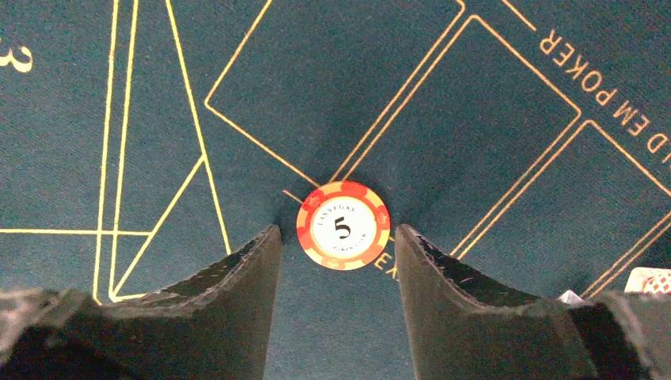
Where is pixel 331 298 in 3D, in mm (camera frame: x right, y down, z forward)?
(-3, 50, 159)

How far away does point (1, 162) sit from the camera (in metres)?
0.142

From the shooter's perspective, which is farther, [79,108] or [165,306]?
[79,108]

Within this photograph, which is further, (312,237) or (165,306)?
(312,237)

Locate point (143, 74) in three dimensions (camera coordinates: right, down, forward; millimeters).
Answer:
(-76, -45, 132)

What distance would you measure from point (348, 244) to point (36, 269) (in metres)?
0.144

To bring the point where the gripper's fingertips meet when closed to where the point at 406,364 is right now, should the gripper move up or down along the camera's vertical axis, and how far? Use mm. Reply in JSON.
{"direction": "down", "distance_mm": 69}

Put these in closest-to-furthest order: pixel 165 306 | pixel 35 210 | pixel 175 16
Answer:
pixel 165 306, pixel 175 16, pixel 35 210

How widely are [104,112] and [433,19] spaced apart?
13.4cm

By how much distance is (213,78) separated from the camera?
5.21 inches

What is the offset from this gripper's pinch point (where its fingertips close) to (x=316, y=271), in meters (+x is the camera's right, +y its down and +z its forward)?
(-0.009, 0.019, 0.006)

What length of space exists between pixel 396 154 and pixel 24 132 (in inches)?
6.02

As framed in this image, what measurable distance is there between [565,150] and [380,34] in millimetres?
89

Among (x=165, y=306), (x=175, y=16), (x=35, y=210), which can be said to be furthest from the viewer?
(x=35, y=210)

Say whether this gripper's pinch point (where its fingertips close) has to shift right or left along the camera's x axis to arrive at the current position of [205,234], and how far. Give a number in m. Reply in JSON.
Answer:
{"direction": "left", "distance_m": 0.058}

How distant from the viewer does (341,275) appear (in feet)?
0.510

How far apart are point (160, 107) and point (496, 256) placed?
156mm

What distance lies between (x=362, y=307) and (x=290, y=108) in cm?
9.6

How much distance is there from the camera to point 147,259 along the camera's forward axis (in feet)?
0.504

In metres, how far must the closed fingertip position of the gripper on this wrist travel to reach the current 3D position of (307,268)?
0.023

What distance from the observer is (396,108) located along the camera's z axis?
5.31 inches

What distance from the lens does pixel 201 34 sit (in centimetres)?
12.8

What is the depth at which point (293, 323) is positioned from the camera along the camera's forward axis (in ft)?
0.534

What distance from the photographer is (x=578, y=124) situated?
0.447ft

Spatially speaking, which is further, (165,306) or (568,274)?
(568,274)

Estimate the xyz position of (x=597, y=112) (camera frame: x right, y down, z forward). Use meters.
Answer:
(0.103, -0.031, 0.135)

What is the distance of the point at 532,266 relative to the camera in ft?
0.504
